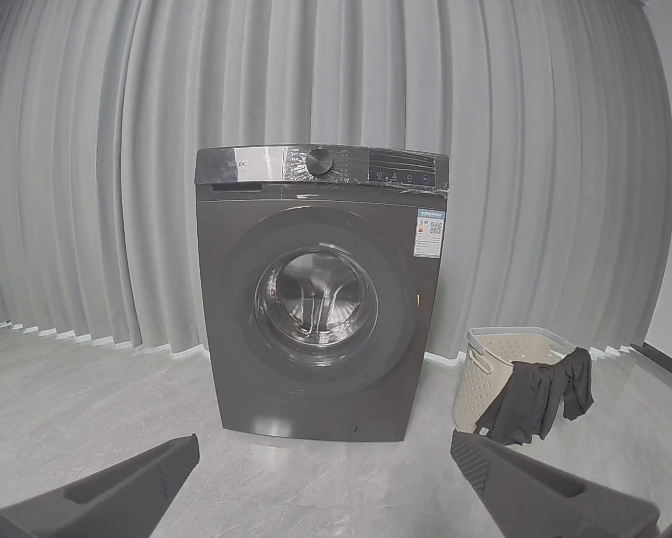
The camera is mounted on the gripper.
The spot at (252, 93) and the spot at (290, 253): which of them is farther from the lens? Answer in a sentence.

The spot at (252, 93), it's more distant.

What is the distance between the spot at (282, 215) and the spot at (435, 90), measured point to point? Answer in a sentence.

My estimate is 37.8 inches.

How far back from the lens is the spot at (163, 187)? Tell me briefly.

41.4 inches from the camera.

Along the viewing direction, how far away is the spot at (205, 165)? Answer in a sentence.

I'd estimate 22.6 inches.

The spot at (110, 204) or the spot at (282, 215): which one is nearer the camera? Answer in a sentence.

The spot at (282, 215) is nearer.

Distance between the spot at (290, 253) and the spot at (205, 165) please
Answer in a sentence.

It comes to 11.4 inches.

